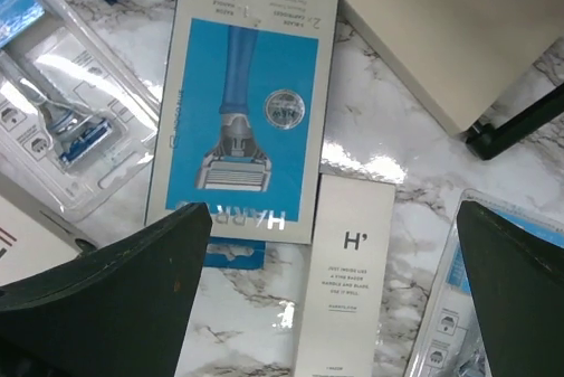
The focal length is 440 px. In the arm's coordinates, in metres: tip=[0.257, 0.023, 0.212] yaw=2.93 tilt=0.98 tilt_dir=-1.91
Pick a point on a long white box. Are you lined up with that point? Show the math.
Long white box: pixel (352, 231)
Spot straight below the gripper: (299, 204)
Gap right in the image: about 0.039 m
Gap up in the image: about -0.018 m
Image right, in the arm's axes = (cos(yaw), sin(yaw)) = (cos(2.93), sin(2.93)) = (-0.978, 0.210)
Image up, in the arm's axes = (-sin(yaw), cos(yaw)) = (-0.210, -0.978)
Move = gap right * image right + gap up * image up = 0.039 * (-0.978, 0.210) + (-0.018) * (-0.210, -0.978) = (-0.034, 0.026) m
New position = tip + move = (0.257, 0.023) + (-0.034, 0.026) = (0.223, 0.049) m
Length of the move = sqrt((-0.034)^2 + 0.026^2) = 0.043 m
Lined up (within 0.02 m)? 0.043 >= 0.02, so no
